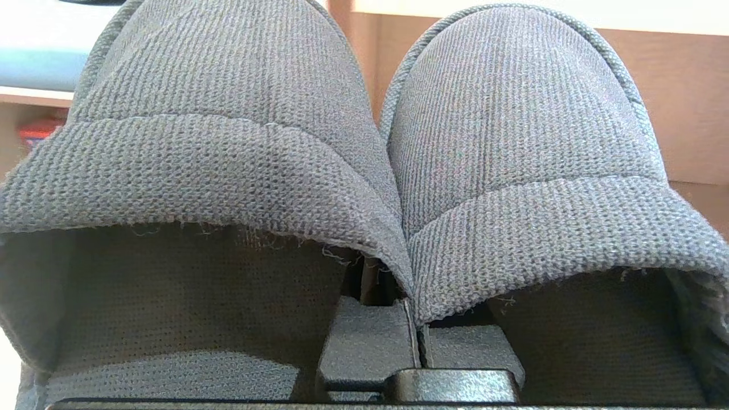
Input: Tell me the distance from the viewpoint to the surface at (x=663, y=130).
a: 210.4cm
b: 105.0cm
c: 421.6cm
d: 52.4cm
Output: b
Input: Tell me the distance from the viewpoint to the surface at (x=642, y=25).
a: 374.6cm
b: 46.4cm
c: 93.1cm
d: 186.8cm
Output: b
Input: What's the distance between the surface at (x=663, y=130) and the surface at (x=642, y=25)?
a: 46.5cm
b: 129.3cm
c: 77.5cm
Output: c
